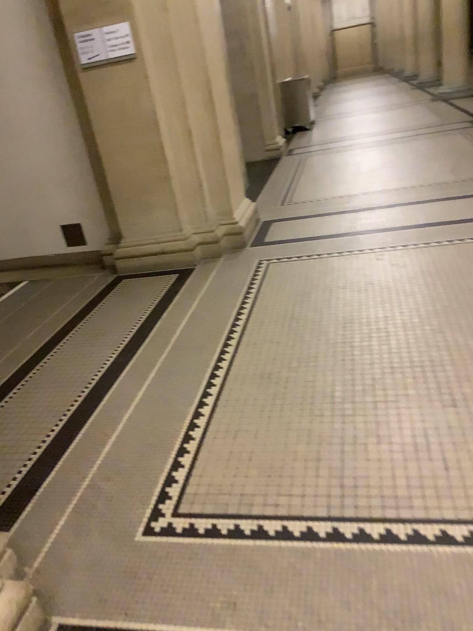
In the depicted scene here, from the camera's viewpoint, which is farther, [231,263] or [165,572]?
[231,263]

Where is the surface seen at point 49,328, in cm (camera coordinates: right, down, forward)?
(-130, 13, 363)

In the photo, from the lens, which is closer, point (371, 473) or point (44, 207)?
point (371, 473)

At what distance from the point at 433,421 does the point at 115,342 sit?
192 centimetres

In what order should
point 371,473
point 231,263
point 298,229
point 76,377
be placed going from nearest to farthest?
point 371,473
point 76,377
point 231,263
point 298,229

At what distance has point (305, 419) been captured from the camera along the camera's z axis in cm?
220

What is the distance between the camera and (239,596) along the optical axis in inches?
59.3

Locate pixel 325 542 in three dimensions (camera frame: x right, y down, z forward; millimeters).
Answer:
(281, 731, 1632)

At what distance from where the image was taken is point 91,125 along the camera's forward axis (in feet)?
13.6

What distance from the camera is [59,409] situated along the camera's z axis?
103 inches

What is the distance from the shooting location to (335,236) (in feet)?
14.2

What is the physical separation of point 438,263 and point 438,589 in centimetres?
243

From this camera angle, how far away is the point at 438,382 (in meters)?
2.26

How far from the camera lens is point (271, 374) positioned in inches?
101

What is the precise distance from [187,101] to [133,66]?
48 cm

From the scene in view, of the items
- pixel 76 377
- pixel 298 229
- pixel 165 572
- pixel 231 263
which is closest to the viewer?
pixel 165 572

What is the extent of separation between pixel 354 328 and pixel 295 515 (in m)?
1.33

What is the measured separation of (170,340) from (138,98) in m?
1.95

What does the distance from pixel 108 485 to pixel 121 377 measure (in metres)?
0.84

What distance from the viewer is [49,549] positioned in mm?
1790

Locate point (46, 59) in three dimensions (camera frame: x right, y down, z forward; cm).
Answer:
(-150, -199, 416)

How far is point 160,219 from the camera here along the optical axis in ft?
14.1

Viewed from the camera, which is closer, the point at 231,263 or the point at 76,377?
the point at 76,377
